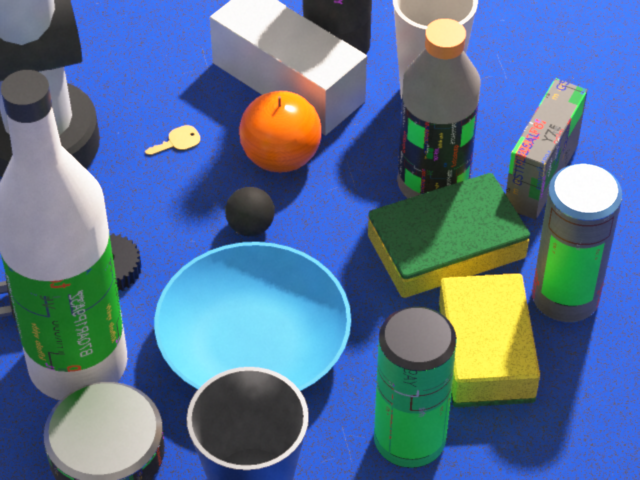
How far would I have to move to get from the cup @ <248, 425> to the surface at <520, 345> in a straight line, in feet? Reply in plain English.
Straight-line distance, the cup @ <248, 425> to the surface at <520, 345>: 0.7 feet.
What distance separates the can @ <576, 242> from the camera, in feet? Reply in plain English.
Along the camera's viewing axis, the can @ <576, 242> is 4.1 feet out.
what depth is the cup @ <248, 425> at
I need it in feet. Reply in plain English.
The camera is separated from the cup @ <248, 425> by 4.1 feet.
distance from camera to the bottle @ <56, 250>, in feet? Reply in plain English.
The depth of the bottle @ <56, 250> is 3.7 feet.
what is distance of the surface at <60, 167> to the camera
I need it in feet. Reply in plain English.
By my estimate, the surface at <60, 167> is 3.7 feet from the camera.
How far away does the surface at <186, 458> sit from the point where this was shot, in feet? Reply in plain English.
The camera sees the surface at <186, 458> at a depth of 4.1 feet.
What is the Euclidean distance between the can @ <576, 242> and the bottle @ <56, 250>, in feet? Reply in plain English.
Between the can @ <576, 242> and the bottle @ <56, 250>, the distance is 1.2 feet.
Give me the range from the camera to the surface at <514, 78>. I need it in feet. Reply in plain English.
In camera coordinates, the surface at <514, 78> has a depth of 4.9 feet.
